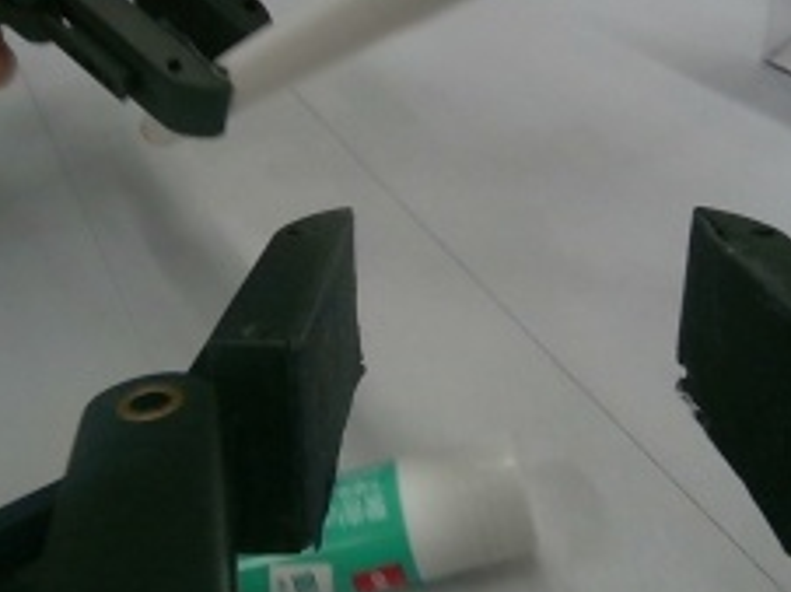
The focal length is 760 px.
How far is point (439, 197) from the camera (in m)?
0.256
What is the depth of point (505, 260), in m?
0.231
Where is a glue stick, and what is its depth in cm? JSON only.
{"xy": [390, 544], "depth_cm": 15.2}
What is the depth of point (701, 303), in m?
0.095
